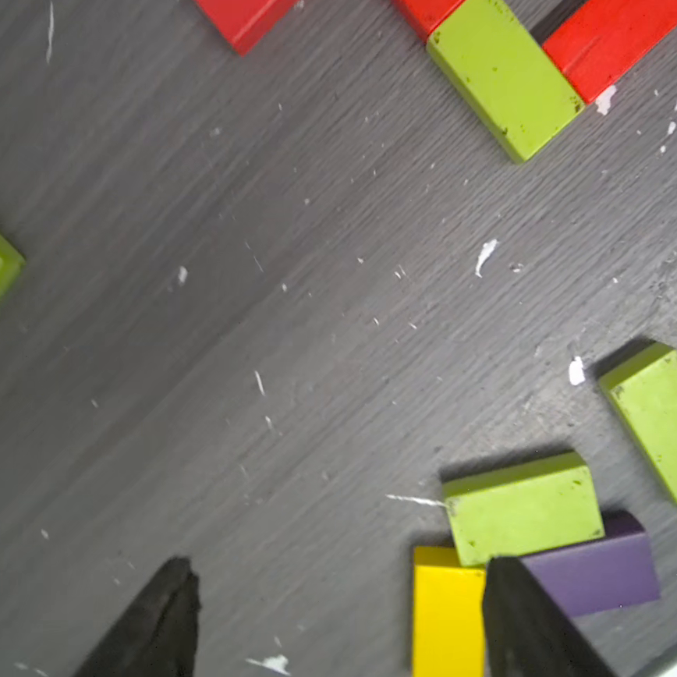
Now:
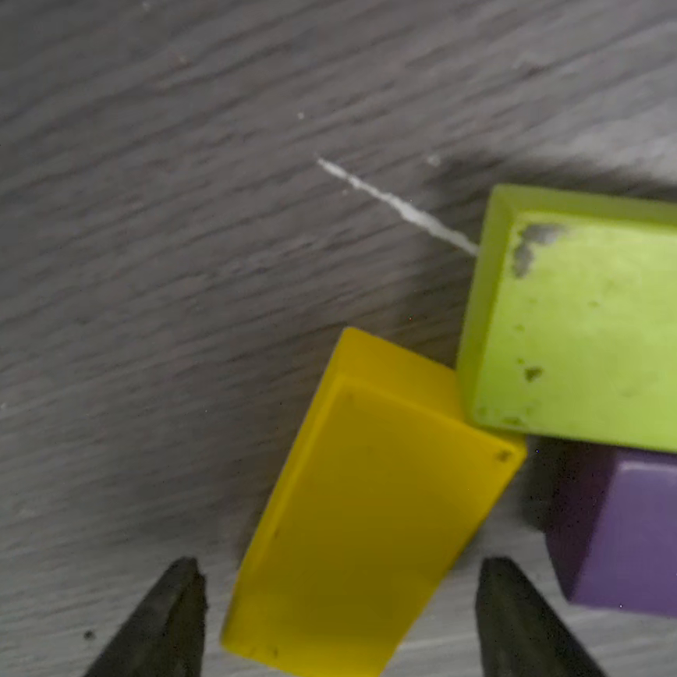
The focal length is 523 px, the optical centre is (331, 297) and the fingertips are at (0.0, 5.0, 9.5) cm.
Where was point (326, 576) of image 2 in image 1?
[442, 649]
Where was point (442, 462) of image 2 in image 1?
[461, 587]
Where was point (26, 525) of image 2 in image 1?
out of view
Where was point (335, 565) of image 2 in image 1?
[444, 642]
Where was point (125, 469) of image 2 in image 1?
[352, 639]
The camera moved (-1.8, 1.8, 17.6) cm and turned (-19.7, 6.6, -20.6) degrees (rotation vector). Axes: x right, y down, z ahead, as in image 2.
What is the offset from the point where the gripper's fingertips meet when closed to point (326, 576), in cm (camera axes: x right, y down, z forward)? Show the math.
In image 1: (442, 649)
Lens distortion: small, but non-square pixels can throw off triangulation
Estimated depth ≈ 8.7 cm
Right of the camera ≈ -0.1 cm
Down from the camera ≈ 4.3 cm
From the fingertips = (right, down, depth) − fingertips = (-0.1, 4.3, 8.7) − (0.0, 5.0, 9.5) = (-0.1, -0.7, -0.8) cm
Is that point where the fingertips would close? maybe
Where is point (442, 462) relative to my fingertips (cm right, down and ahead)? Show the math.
In image 1: (461, 587)
Lens distortion: small, but non-square pixels can throw off triangulation
Estimated depth ≈ 7.6 cm
Right of the camera = (x − centre x) × depth ÷ focal length = (442 − 331) × 7.6 ÷ 523 = 1.6 cm
Down from the camera = (y − centre y) × depth ÷ focal length = (462 − 297) × 7.6 ÷ 523 = 2.4 cm
From the fingertips = (right, down, depth) − fingertips = (1.6, 2.4, 7.6) − (0.0, 5.0, 9.5) = (1.6, -2.6, -1.9) cm
Is that point where the fingertips would close? no
